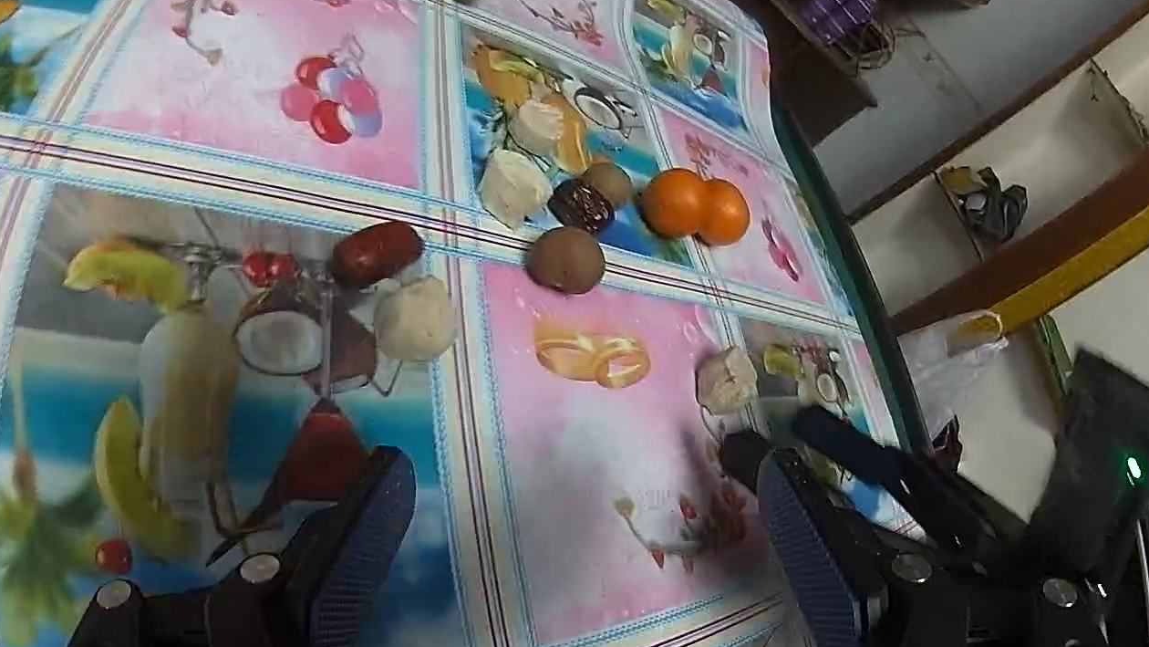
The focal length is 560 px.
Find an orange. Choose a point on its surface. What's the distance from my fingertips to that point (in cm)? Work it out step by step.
Where the fingertips would meet: at (585, 451), depth ≈ 13.1 cm
Orange: at (727, 212), depth ≈ 26.3 cm
Forward = object depth − fingertip depth = 26.3 − 13.1 = 13.2 cm
Right of the fingertips ≈ 6.8 cm
Down from the fingertips ≈ -7.9 cm
Distance = √(forward² + right² + down²) = √(13.2² + 6.8² + (-7.9)²) = 16.8 cm
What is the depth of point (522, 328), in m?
0.180
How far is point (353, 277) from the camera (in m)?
0.140
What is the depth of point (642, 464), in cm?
18.5
